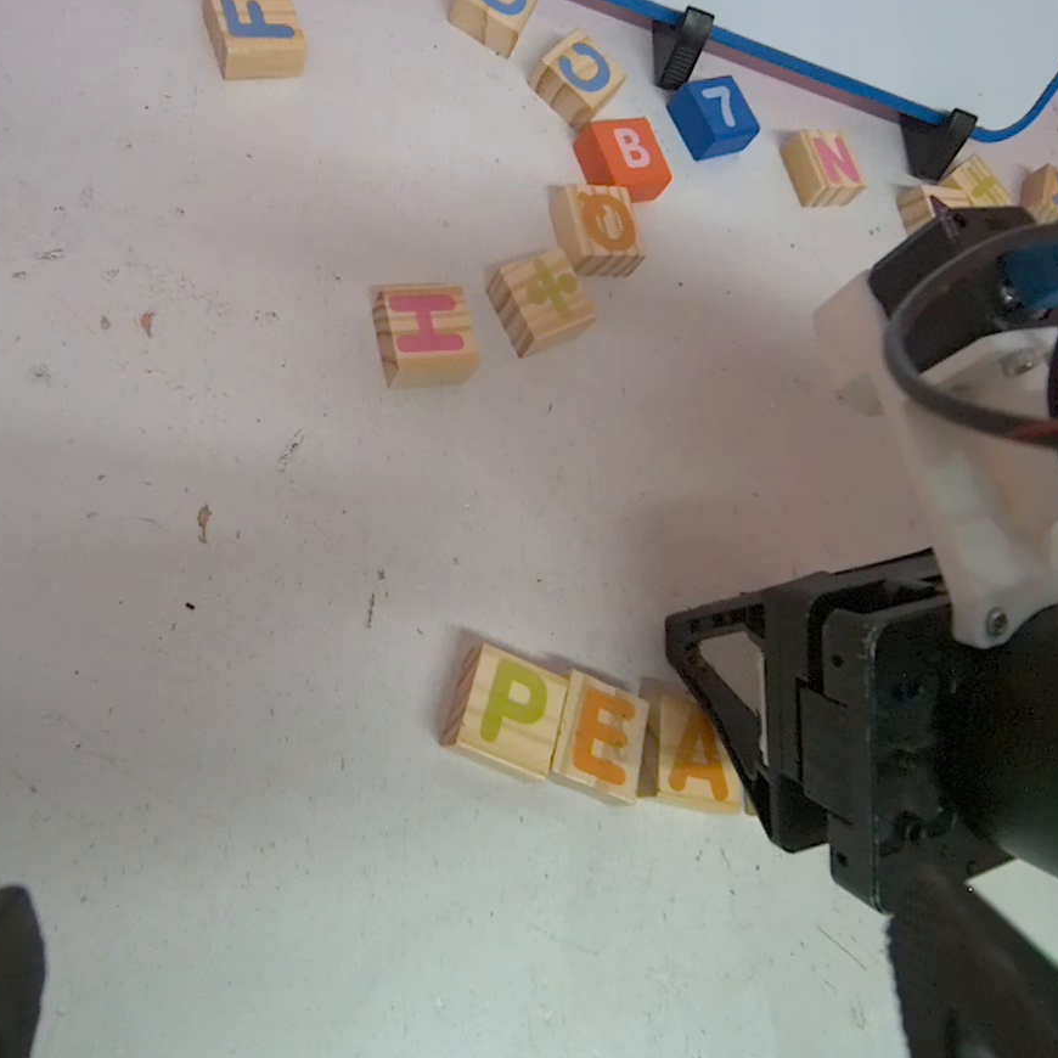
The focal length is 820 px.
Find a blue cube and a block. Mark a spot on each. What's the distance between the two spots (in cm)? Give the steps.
Blue cube: at (710, 112), depth ~ 35.5 cm
Block: at (248, 6), depth ~ 29.1 cm
Difference across the image ~ 18.7 cm
Depth difference = 35.5 - 29.1 = 6.4 cm
Distance = sqrt(difference across the image**2 + depth difference**2) = sqrt(18.7**2 + 6.4**2) = 19.8 cm
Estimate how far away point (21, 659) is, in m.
0.215
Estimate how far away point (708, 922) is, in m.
0.253
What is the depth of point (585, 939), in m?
0.240
